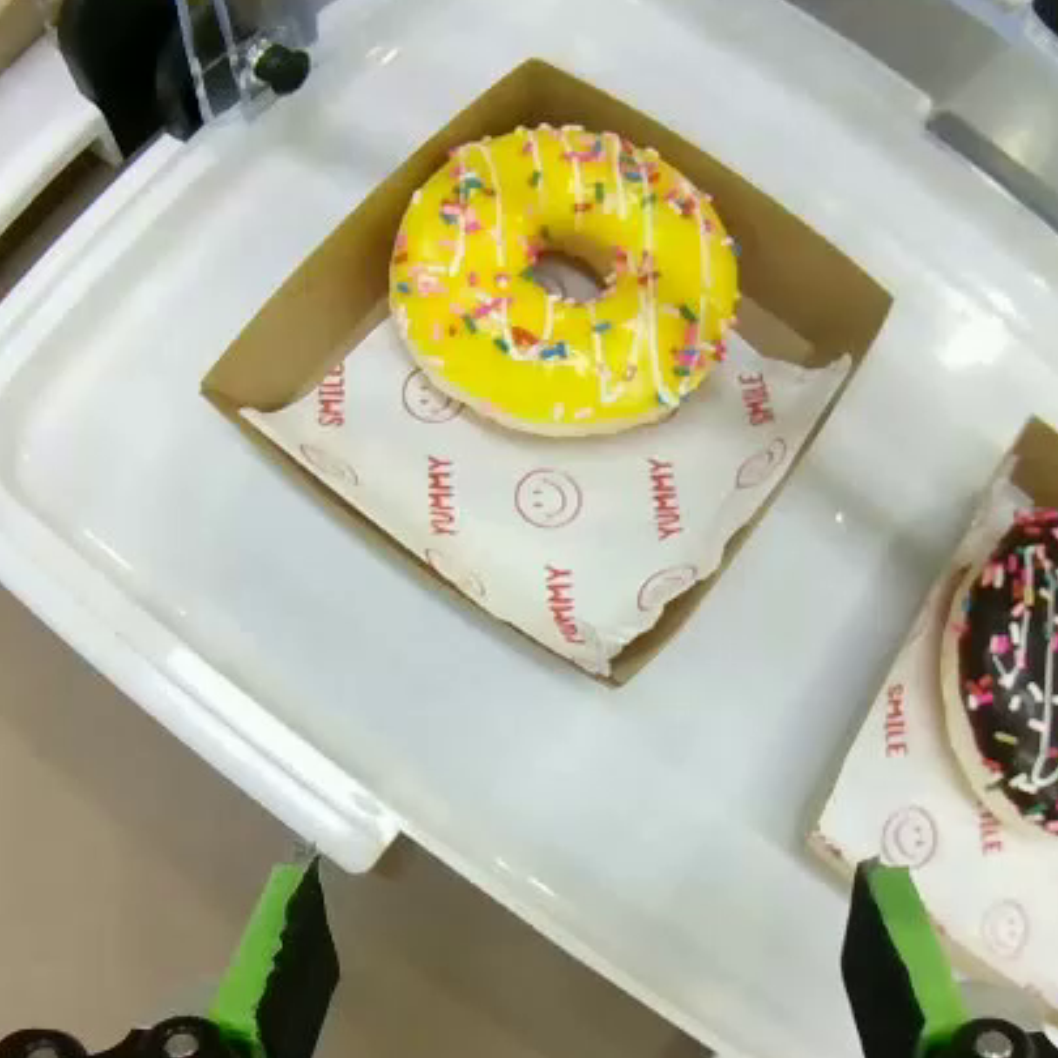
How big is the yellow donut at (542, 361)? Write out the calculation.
True size ~ 9.0 cm
Edge pixels: (395, 245), (732, 317)
Size in pixels = sqrt((732 - 395)**2 + (317 - 245)**2) = 345 px
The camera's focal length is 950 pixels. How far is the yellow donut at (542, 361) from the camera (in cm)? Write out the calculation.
Distance from the camera = focal length * true size / size in pixels = 950 * 9.0 / 345 = 24.8 cm
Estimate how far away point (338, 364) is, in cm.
25.2
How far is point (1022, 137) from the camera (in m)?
0.26
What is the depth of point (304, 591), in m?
0.24
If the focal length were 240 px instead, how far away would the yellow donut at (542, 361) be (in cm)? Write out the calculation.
Distance from the camera = focal length * true size / size in pixels = 240 * 9.0 / 345 = 6.3 cm
